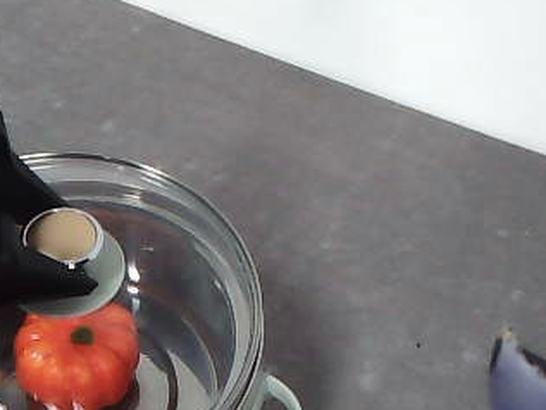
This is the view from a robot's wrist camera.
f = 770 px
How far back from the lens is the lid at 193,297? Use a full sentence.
In this image, the depth of the lid at 193,297 is roughly 54.2 cm.
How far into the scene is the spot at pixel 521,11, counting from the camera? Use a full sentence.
The spot at pixel 521,11 sits 74.6 cm from the camera.
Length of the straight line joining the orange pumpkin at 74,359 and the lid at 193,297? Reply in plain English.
Straight-line distance, the orange pumpkin at 74,359 to the lid at 193,297: 10.0 cm.
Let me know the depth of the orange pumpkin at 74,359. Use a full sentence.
Along the camera's viewing axis, the orange pumpkin at 74,359 is 47.5 cm out.
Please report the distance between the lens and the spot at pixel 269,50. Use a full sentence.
The distance between the lens and the spot at pixel 269,50 is 89.8 cm.
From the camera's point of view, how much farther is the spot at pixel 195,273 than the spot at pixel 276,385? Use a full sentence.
The camera's distance to the spot at pixel 195,273 is greater than its distance to the spot at pixel 276,385 by 7.2 cm.
